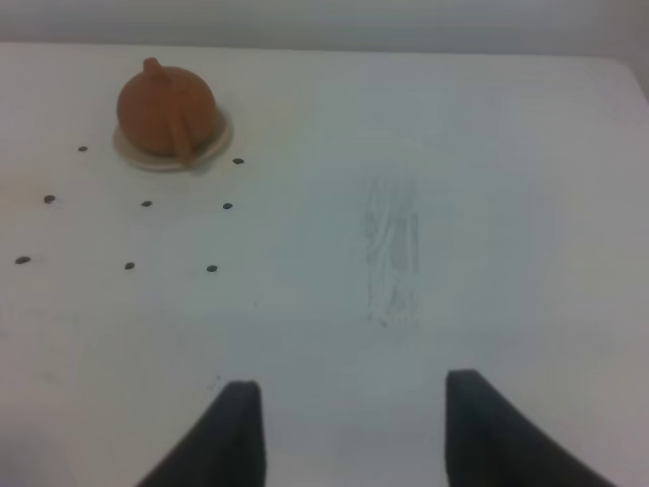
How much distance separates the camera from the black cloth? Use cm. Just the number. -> Not in this picture.
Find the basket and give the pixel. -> Not in view.
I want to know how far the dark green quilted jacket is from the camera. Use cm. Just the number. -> Not in the image.
